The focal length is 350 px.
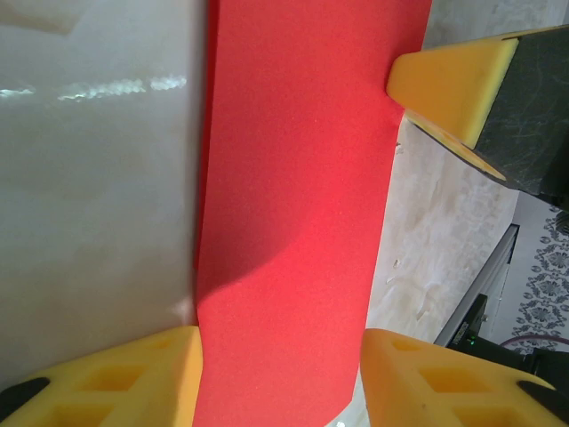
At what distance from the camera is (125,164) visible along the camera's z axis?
70 millimetres

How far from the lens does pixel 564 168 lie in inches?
4.46

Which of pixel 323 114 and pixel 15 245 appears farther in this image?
pixel 323 114

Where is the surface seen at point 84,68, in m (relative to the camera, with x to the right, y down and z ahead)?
(-0.034, -0.026, 0.060)

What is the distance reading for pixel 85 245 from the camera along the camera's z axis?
0.069 meters

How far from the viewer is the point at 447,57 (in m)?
0.104

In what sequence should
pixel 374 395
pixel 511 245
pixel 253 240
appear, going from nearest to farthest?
pixel 374 395 → pixel 253 240 → pixel 511 245

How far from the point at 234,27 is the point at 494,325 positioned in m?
0.829

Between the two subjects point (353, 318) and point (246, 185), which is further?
point (353, 318)

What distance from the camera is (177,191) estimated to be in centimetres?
8.1

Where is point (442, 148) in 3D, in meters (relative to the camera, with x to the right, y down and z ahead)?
(0.099, -0.041, 0.210)

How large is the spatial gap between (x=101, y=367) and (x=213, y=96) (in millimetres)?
62

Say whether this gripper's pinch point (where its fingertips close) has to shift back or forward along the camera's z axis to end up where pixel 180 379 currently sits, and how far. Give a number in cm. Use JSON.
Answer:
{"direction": "back", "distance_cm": 1.9}

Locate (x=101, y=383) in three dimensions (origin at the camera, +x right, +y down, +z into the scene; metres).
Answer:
(-0.035, 0.033, 0.069)

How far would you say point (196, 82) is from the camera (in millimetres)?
77

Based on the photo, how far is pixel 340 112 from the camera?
4.46 inches

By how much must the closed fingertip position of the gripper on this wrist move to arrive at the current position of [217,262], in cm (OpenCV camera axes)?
(-1.7, -2.2, 0.0)

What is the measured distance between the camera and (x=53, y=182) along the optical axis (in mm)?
62

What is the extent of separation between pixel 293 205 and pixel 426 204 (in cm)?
13.5

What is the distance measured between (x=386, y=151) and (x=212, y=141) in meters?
0.083

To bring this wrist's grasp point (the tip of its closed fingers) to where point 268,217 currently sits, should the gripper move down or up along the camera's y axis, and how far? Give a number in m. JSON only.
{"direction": "up", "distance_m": 0.034}

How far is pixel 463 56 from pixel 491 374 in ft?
0.282

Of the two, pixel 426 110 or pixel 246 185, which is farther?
pixel 426 110

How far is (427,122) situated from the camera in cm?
12.1

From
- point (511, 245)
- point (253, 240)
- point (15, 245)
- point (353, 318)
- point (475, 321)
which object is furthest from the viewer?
point (511, 245)

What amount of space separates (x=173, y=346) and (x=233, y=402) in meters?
0.051

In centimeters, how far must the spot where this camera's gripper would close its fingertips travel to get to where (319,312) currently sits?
4.9
